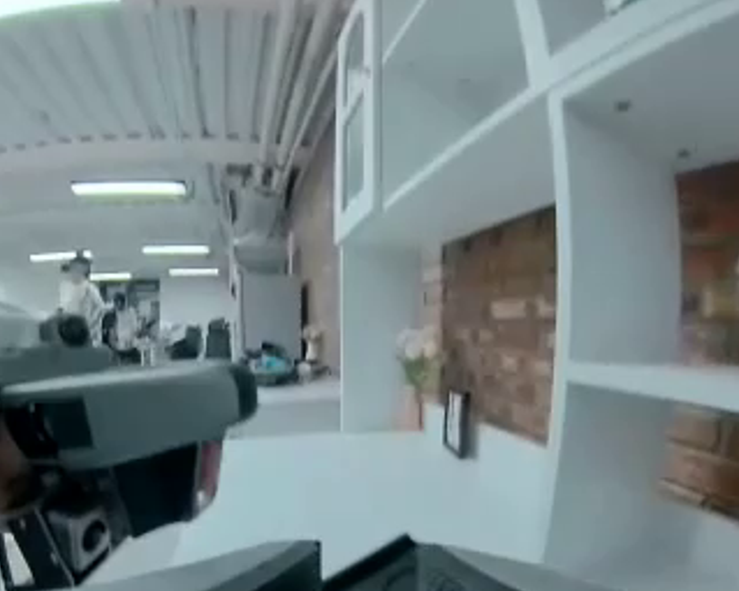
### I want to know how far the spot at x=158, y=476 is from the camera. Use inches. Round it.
5 in

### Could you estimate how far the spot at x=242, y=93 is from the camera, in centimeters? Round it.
272 cm

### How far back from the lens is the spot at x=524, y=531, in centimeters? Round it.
41 cm

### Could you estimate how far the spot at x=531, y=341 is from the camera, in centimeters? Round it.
71 cm

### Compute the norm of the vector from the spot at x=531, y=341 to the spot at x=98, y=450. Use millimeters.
752 mm

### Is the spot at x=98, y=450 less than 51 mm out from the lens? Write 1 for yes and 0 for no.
0

